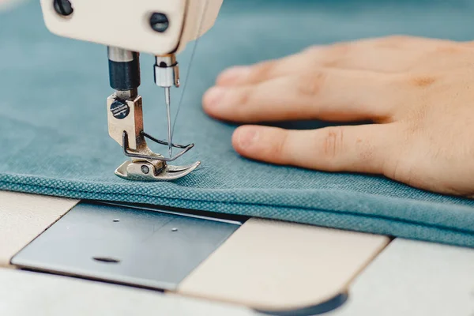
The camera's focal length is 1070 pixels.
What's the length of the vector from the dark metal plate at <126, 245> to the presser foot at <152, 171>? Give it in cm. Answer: The distance is about 3.5 cm.
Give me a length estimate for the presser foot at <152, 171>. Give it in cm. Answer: Looks like 3.0 cm.
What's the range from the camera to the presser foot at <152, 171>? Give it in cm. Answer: That's 37.6 cm.
